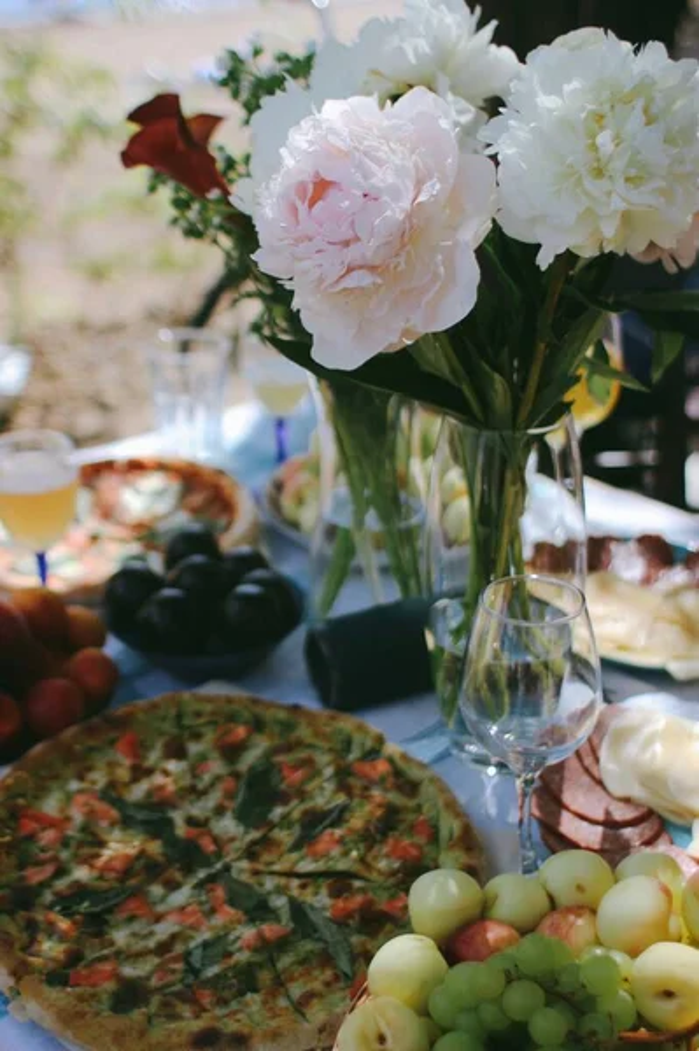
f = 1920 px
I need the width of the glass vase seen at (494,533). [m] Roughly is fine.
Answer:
Maybe 0.1m.
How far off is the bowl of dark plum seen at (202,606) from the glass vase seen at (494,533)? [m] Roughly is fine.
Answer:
About 0.3m.
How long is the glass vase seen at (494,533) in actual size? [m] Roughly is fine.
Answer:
Roughly 0.2m at its longest.
